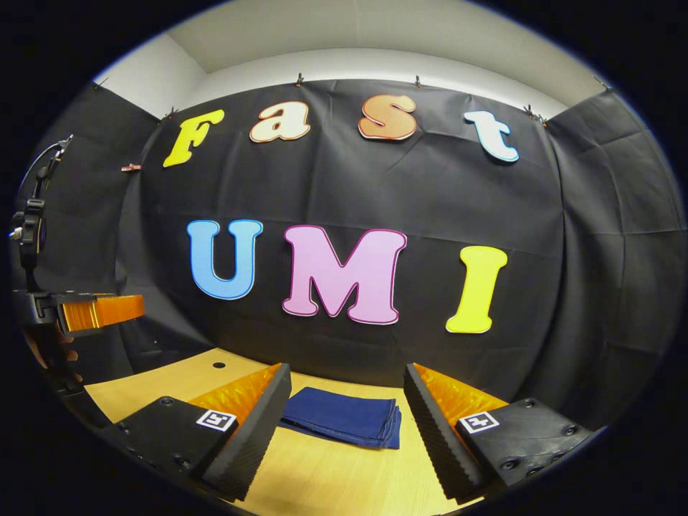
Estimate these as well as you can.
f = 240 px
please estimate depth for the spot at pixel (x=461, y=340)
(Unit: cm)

60.4 centimeters or so.

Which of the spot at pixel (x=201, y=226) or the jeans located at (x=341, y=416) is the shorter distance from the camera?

That would be the jeans located at (x=341, y=416).

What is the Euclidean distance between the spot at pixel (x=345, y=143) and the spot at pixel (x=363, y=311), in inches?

That's roughly 24.8 inches.

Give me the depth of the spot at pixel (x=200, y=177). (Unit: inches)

I'd say 30.4 inches.

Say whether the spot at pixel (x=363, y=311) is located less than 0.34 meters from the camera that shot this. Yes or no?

no

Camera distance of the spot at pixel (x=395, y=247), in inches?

Looks like 25.3 inches.

